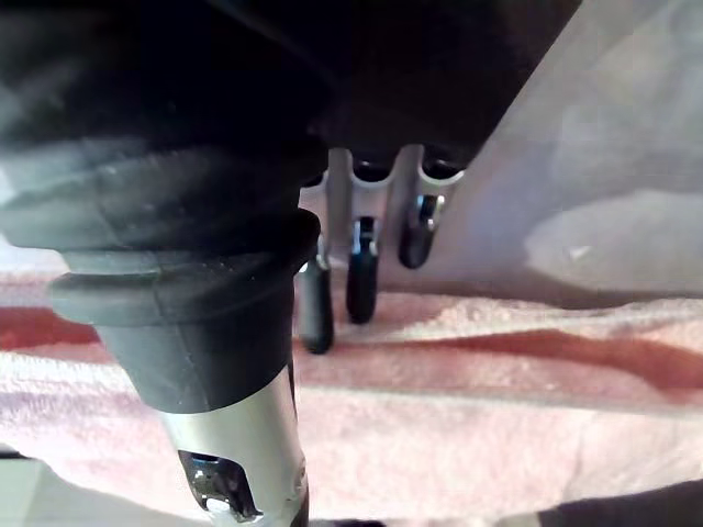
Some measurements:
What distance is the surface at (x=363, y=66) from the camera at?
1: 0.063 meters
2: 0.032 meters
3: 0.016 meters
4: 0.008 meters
1: 0.063 meters
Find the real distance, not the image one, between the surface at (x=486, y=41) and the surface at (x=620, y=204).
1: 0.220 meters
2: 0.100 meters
2: 0.100 meters
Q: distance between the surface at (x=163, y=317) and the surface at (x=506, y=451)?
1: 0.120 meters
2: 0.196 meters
2: 0.196 meters
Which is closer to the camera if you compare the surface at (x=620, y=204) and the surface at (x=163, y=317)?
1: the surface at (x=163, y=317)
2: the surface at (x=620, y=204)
1: the surface at (x=163, y=317)
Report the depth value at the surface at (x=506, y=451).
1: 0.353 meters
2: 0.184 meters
2: 0.184 meters
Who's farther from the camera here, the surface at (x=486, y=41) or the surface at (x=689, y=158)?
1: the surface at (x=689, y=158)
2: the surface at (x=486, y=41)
1: the surface at (x=689, y=158)
